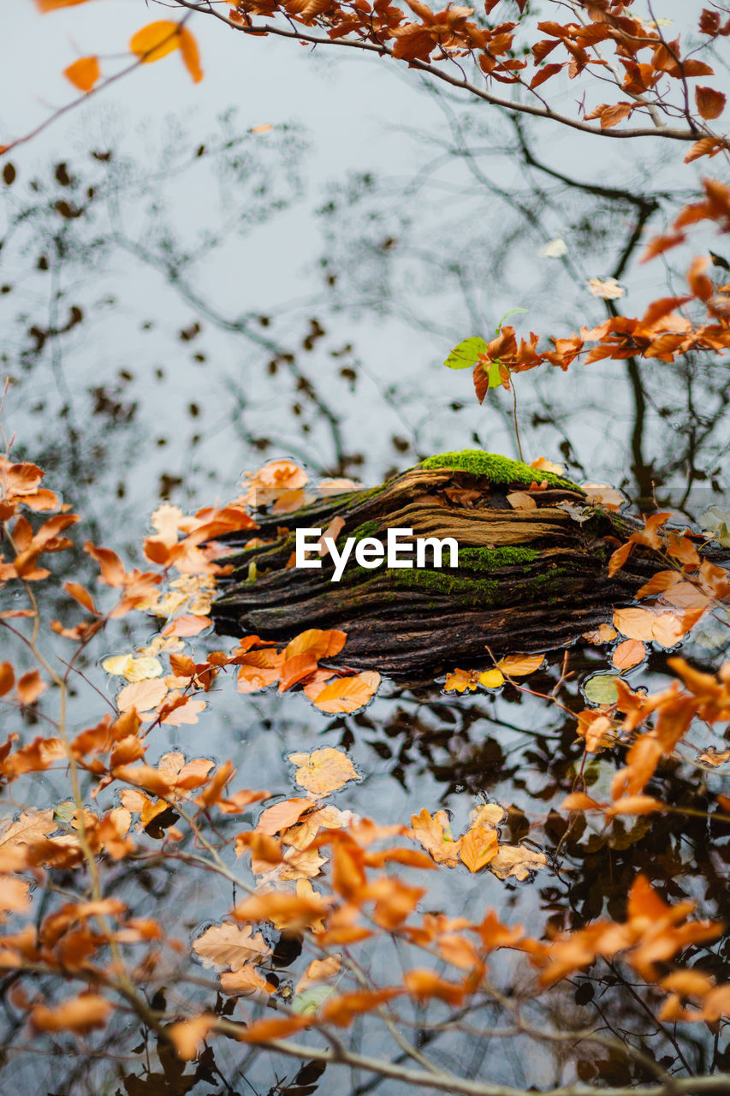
the autumn leaf at pixel (230, 946) distance from viewpoint: 67.3 cm
further back: the surface at (475, 577) or the surface at (382, 773): the surface at (475, 577)
camera-to-surface at (370, 617) distance: 99.3 cm
estimated depth of the surface at (227, 932): 68.1 cm
direct distance the autumn leaf at pixel (230, 946)–the surface at (475, 577): 51.3 cm
